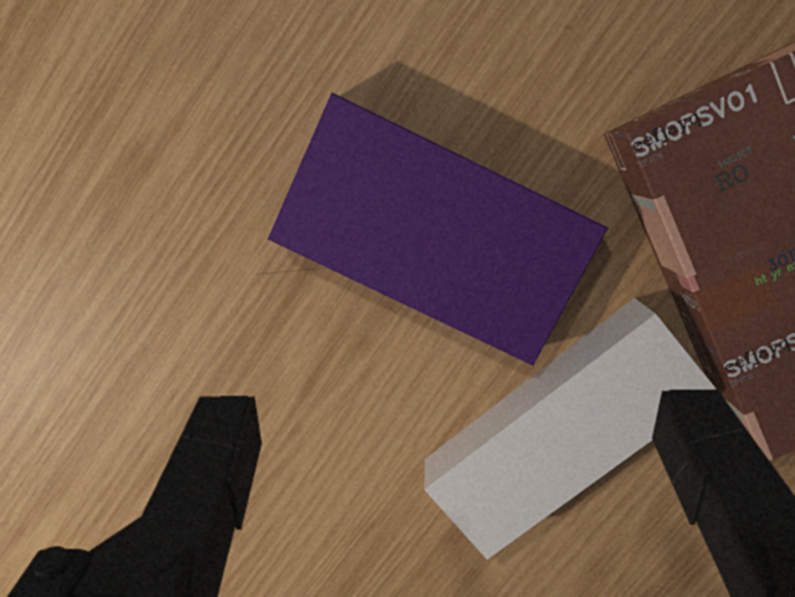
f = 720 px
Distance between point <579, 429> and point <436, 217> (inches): 4.2 inches
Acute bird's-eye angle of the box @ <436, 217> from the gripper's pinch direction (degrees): 26°
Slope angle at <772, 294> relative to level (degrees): 0°
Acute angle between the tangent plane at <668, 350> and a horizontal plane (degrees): 0°
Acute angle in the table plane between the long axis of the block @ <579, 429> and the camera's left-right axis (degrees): 40°
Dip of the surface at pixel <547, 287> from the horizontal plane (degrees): 0°
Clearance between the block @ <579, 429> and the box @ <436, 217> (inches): 0.5 inches
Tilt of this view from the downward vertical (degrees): 12°
